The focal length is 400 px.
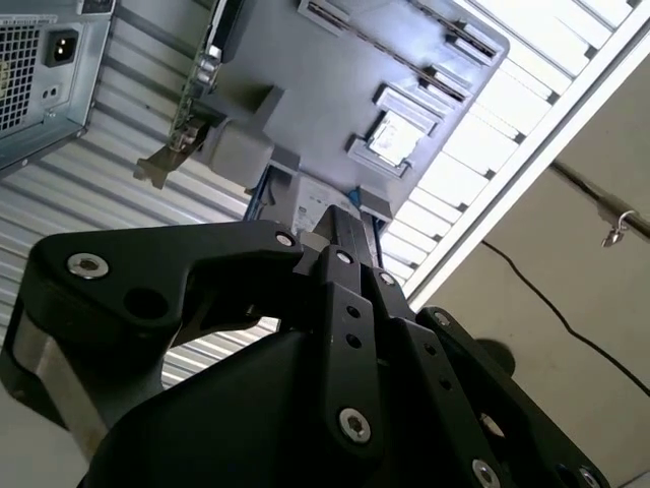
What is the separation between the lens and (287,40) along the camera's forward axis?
1.010 ft

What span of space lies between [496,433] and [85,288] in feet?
0.300

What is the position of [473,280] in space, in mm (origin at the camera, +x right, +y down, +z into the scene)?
(531, 131, 1419)

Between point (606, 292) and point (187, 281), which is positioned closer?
point (187, 281)

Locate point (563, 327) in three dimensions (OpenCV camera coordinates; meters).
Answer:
(0.925, 0.328, 1.539)

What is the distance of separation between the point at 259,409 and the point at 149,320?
0.91 inches

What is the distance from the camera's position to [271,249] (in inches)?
4.04

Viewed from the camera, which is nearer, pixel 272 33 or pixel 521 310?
pixel 272 33

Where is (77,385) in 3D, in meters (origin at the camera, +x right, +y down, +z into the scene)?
(-0.039, 0.023, 0.063)

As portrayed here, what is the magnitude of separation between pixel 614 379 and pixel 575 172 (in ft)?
5.153

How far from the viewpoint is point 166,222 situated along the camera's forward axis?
1.321ft

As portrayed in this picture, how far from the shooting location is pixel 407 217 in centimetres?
39.5

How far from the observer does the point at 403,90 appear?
326 mm

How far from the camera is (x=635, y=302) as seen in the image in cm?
148.9

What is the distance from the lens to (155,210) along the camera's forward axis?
15.56 inches

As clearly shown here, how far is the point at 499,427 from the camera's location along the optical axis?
94 millimetres

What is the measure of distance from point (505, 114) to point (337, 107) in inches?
5.70

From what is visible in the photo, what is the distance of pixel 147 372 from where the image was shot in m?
0.070

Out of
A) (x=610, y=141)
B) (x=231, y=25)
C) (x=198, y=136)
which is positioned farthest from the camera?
(x=610, y=141)

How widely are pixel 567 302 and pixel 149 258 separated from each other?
66.83 inches

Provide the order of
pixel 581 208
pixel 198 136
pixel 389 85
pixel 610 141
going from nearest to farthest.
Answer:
pixel 198 136, pixel 389 85, pixel 610 141, pixel 581 208

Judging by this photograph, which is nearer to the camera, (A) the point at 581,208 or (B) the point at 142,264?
(B) the point at 142,264

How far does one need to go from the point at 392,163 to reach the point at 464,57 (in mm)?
99
